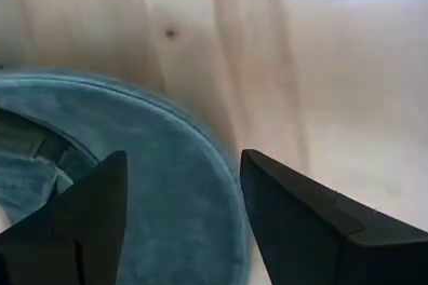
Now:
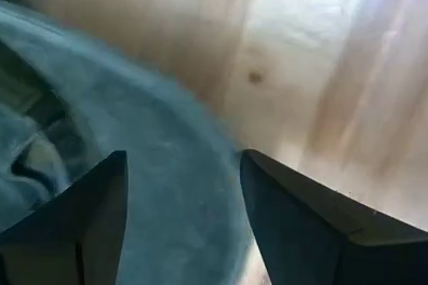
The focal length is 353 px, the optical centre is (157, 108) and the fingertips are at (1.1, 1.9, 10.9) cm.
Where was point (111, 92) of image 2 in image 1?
[72, 105]
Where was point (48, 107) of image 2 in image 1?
[53, 143]
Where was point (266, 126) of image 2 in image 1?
[197, 68]
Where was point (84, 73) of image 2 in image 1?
[50, 100]
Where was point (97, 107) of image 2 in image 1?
[76, 124]
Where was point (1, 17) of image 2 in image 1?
out of view
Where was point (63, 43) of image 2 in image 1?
[18, 83]
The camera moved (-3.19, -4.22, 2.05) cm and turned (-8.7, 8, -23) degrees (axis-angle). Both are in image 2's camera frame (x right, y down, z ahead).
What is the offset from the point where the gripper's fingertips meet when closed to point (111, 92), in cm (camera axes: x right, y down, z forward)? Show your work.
Same point in image 1: (72, 105)
Lens distortion: small
Without the rotation = (72, 105) rotated by (8.7, -8, 23) degrees = (36, 5)
Disparity in y = 5 − 92 = -87 px
Pixels from centre = 5 − 108 = -103 px
Depth = (focal length × move down − pixels from centre × move ahead) / disparity = (353 × (-4.22) − (-103) × 2.05) / (-87) = (-1489.66 − (-211.15)) / (-87) = -1278.51 / (-87) = 14.7 cm
Right of the camera = (x − centre x) × depth / focal length = (111 − 157) × 14.7 / 353 = -1.9 cm
Down from the camera = (y − centre y) × depth / focal length = (92 − 108) × 14.7 / 353 = -0.7 cm
From the fingertips = (right, down, depth) − fingertips = (-1.9, -0.7, 14.7) − (1.1, 1.9, 10.9) = (-3.0, -2.6, 3.8) cm
Would closing now pinch that exact spot? no
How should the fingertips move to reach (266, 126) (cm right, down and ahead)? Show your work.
Same point in image 1: (197, 68)
Lens distortion: small
Without the rotation = (197, 68) rotated by (8.7, -8, 23) degrees = (173, 24)
Disparity in y = 24 − 126 = -102 px
Pixels from centre = 24 − 108 = -84 px
Depth = (focal length × move down − pixels from centre × move ahead) / disparity = (353 × (-4.22) − (-84) × 2.05) / (-102) = (-1489.66 − (-172.2)) / (-102) = -1317.46 / (-102) = 12.9 cm
Right of the camera = (x − centre x) × depth / focal length = (266 − 157) × 12.9 / 353 = 4.0 cm
Down from the camera = (y − centre y) × depth / focal length = (126 − 108) × 12.9 / 353 = 0.7 cm
From the fingertips = (right, down, depth) − fingertips = (4.0, 0.7, 12.9) − (1.1, 1.9, 10.9) = (2.9, -1.2, 2.0) cm
Would closing now pinch that exact spot? no
